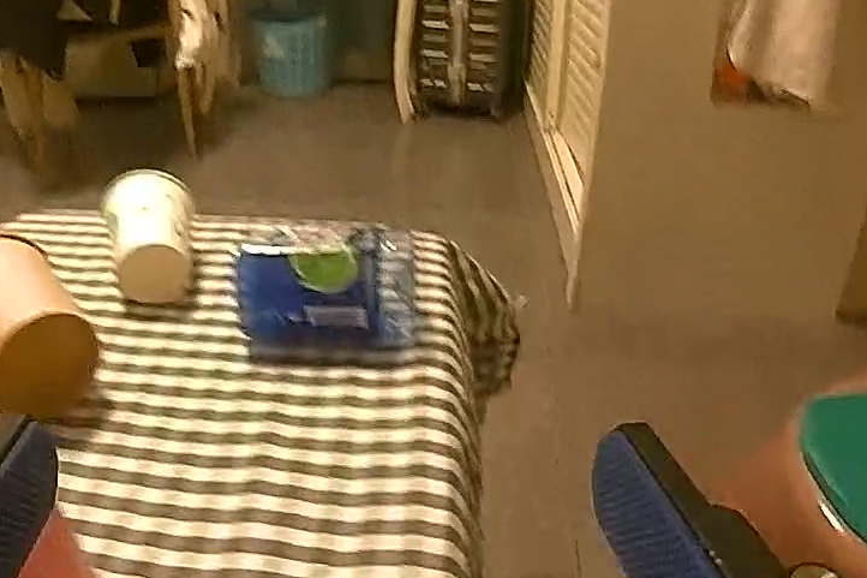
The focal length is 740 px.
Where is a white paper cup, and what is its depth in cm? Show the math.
Location: (144, 208)
Edges: (111, 237), (190, 236)
Span in the image = √((190 - 111)² + (237 - 236)²) = 79 px
Physical span ≈ 5.7 cm
Depth = focal length · physical span / span in the image = 740 · 5.7 / 79 = 53.4 cm
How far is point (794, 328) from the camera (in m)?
1.321
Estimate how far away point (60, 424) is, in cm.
39.9
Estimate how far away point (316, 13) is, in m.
2.660
